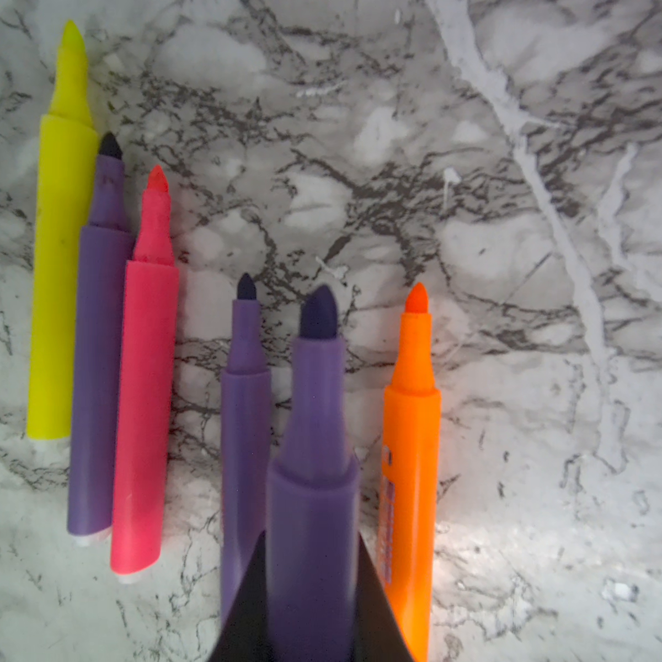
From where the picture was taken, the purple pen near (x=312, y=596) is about 6 cm away.
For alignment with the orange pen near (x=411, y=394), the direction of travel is right.
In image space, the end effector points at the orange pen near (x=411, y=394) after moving up.
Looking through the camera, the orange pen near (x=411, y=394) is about 10 cm away.
